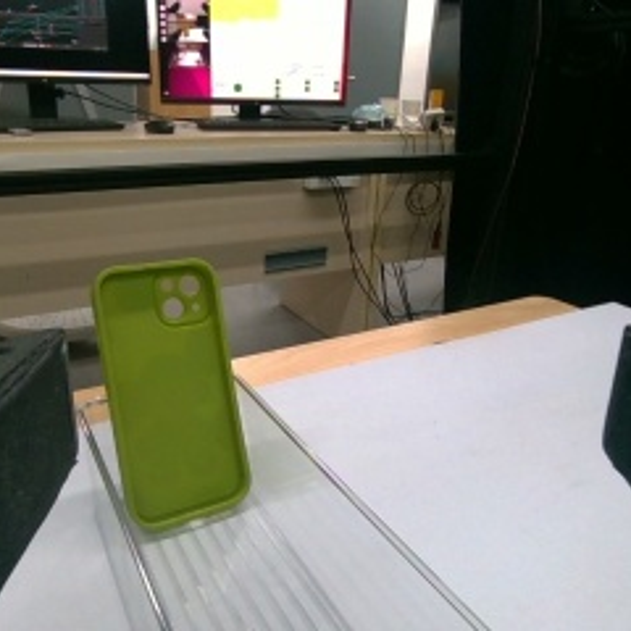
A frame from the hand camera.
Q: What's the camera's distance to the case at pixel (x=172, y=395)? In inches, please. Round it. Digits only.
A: 14
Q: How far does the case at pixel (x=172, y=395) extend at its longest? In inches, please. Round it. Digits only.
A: 6
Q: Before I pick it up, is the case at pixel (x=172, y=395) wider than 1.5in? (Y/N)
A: Y.
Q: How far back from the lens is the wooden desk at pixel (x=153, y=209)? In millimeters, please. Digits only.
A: 1485
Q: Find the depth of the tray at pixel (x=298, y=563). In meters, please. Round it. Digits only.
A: 0.31
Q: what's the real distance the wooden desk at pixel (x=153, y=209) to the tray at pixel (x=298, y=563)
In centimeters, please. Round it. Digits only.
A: 129
